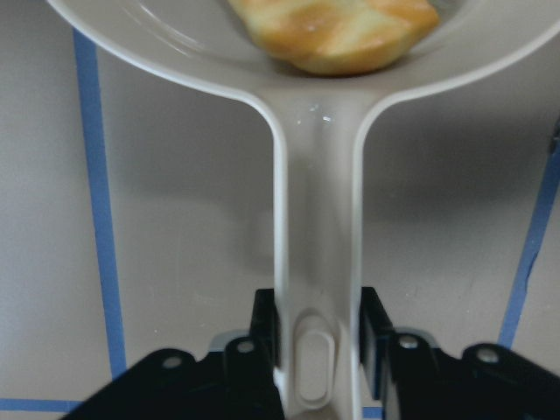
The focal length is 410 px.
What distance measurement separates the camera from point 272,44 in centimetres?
15.4

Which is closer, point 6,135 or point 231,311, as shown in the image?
point 6,135

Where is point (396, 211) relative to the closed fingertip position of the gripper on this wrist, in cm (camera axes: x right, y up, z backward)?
(4.8, 3.7, -6.2)

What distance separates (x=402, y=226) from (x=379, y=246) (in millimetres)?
17

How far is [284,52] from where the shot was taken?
0.154 meters

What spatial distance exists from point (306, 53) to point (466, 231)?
0.452 ft

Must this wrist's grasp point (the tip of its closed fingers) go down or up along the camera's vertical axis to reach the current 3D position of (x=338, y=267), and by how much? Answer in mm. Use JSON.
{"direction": "up", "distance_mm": 18}

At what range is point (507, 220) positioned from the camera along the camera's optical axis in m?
0.225

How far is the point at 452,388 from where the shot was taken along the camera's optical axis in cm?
8.7

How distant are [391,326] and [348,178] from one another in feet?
0.165

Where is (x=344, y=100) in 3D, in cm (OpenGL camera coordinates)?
(1.9, 3.7, -13.8)

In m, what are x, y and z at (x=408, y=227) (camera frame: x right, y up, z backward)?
(0.066, -0.010, -0.224)

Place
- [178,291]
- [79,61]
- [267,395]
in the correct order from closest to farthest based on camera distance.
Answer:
[267,395], [79,61], [178,291]

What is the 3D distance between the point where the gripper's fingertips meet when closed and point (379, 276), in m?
0.085

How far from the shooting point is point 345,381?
14.4 cm

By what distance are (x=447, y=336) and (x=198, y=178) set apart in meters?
0.175

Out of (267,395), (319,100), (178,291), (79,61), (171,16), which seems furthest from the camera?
(178,291)

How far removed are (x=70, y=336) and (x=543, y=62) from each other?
295 millimetres

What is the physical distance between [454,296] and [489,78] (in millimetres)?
122

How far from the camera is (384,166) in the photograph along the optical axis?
0.213m

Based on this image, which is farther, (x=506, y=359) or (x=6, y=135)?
(x=6, y=135)

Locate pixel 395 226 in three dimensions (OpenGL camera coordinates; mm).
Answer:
(59, -9, -224)

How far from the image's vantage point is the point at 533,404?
0.287 feet

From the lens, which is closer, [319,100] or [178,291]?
[319,100]

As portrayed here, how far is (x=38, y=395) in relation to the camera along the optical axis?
0.255m

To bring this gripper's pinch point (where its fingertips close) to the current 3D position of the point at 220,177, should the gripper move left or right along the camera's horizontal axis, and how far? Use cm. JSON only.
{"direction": "left", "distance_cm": 4.6}

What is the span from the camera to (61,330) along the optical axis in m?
0.239
